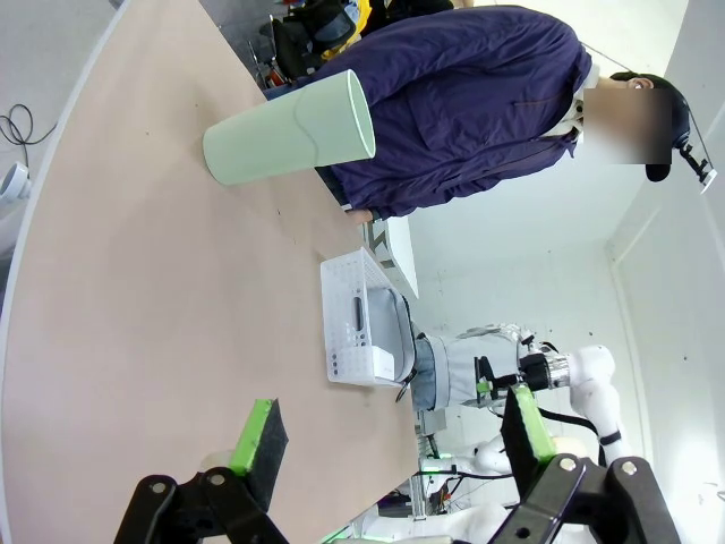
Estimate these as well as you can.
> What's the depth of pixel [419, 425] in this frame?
192.8 centimeters
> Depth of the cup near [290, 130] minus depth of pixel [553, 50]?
-27.8 centimeters
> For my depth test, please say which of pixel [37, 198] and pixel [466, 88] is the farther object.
pixel [466, 88]
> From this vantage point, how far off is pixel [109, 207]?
25.1 centimeters
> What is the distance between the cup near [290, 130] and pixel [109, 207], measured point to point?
17.4 centimeters
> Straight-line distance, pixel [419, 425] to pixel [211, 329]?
176.7 centimeters
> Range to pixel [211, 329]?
35.2 centimeters
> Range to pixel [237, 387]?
37.6 centimeters
